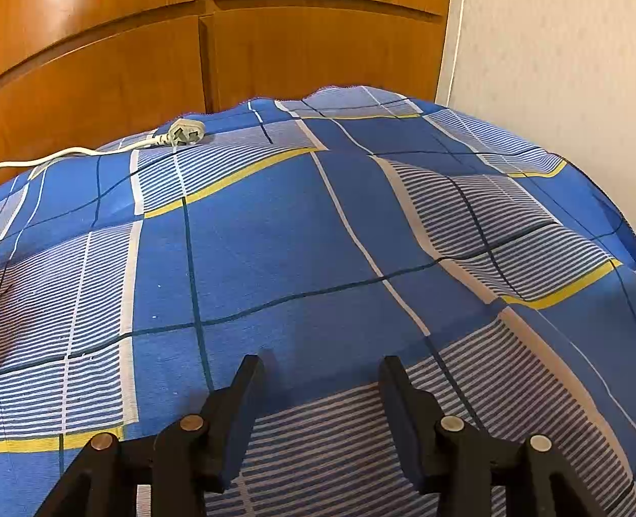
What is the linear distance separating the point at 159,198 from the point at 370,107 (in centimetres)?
30.7

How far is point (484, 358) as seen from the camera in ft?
0.394

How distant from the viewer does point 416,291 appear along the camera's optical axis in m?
0.154

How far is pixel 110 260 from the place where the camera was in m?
0.167

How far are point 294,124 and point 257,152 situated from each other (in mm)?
137

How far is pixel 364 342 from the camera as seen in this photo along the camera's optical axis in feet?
0.434

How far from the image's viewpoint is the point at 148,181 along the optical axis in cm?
21.4

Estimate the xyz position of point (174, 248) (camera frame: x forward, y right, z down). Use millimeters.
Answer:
(176, -87, -7)

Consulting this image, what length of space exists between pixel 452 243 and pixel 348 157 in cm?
9.0

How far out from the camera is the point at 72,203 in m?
0.217

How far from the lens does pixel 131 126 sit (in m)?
0.347

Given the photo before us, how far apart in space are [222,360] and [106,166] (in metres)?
0.221

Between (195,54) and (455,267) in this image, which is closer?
(455,267)

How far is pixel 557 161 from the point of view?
298 millimetres

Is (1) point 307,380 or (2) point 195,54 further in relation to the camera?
(2) point 195,54

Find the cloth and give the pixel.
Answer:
(632, 333)

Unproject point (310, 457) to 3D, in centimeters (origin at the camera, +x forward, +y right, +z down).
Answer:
(9.5, -0.3, 7.0)

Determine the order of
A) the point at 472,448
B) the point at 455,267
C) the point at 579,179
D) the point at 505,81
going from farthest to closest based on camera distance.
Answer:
the point at 505,81 → the point at 579,179 → the point at 455,267 → the point at 472,448
